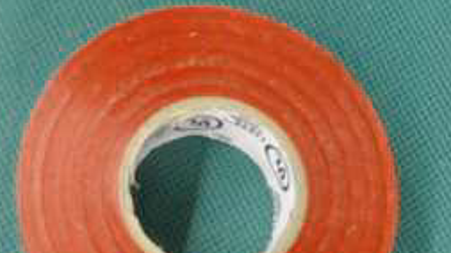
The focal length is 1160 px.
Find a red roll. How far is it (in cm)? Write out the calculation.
Position in the image: (220, 73)
Endpoints: (18, 196), (396, 196)
Apparent span = 396 − 18 = 378 px
Real span ≈ 7.3 cm
Depth = focal length × real span / apparent span = 1160 × 7.3 / 378 = 22.4 cm
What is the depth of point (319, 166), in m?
0.227
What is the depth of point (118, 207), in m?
0.218
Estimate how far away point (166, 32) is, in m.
0.225
